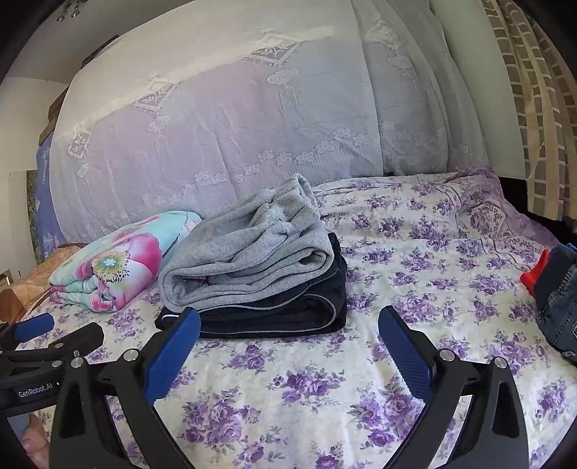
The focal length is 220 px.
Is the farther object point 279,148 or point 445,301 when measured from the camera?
point 279,148

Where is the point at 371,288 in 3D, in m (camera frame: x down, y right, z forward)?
(0.070, 0.134, 0.343)

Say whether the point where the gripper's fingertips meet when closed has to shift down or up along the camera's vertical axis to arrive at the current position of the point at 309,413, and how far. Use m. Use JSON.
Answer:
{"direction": "down", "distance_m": 0.107}

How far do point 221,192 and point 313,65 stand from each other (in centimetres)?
50.0

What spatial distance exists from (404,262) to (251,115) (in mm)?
579

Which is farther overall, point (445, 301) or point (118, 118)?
point (118, 118)

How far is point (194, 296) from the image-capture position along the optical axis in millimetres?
261

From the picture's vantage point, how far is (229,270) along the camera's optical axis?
254 millimetres

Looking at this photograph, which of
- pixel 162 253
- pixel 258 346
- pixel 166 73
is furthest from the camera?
pixel 166 73

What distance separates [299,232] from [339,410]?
0.653 feet

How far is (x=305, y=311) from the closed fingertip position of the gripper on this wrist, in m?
0.130

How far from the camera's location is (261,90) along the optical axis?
559 millimetres

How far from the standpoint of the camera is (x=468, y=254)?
372 mm

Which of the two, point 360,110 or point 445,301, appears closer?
point 445,301

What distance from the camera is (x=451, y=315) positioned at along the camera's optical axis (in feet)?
0.759

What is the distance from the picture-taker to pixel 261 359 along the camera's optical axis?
0.741 feet

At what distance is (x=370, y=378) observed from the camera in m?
0.181

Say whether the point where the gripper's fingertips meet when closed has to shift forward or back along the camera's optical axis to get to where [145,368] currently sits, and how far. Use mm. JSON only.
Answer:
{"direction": "back", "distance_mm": 70}

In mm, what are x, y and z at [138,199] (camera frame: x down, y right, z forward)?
(-171, -558, 672)

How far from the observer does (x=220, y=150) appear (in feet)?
2.063

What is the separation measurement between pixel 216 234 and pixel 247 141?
42.1 cm

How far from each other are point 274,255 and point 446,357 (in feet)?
0.699

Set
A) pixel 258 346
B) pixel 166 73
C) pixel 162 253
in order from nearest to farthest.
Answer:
pixel 258 346, pixel 162 253, pixel 166 73

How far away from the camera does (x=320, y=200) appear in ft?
1.897

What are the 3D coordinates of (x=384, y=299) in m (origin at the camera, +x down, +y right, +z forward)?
(0.080, 0.140, 0.305)

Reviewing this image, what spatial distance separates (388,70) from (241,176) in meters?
0.592

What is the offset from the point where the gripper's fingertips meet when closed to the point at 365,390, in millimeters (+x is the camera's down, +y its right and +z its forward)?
(99, 70, 38)
